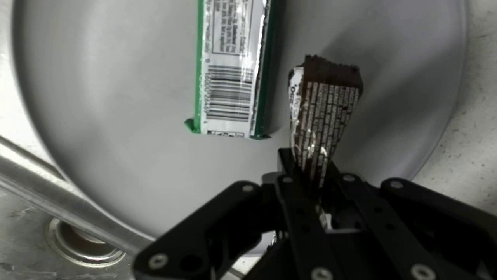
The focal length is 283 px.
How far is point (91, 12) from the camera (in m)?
0.161
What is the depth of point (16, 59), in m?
0.160
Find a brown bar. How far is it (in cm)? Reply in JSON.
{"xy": [327, 113], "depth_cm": 12.7}
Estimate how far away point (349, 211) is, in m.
0.108
